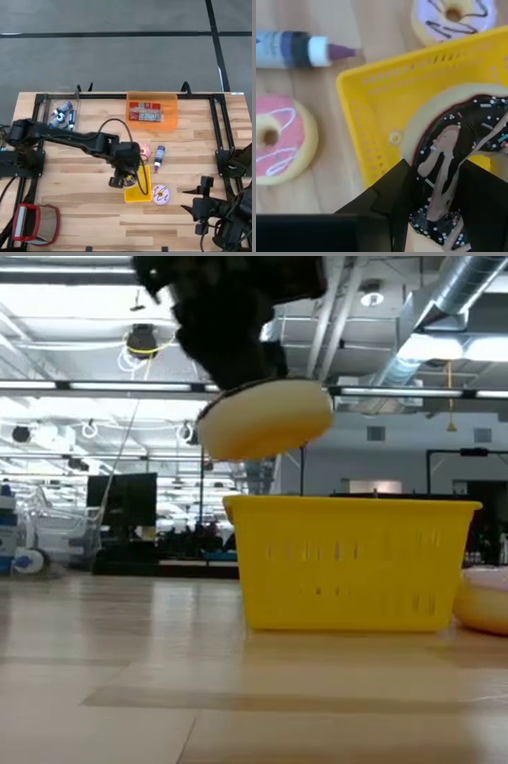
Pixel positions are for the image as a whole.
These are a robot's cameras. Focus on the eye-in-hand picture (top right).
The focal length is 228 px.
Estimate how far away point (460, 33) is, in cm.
20.9
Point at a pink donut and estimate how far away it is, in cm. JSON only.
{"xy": [266, 140], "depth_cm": 20.4}
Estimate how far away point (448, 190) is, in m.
0.09
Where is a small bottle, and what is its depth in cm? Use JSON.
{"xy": [272, 48], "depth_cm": 19.5}
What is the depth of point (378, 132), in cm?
21.8
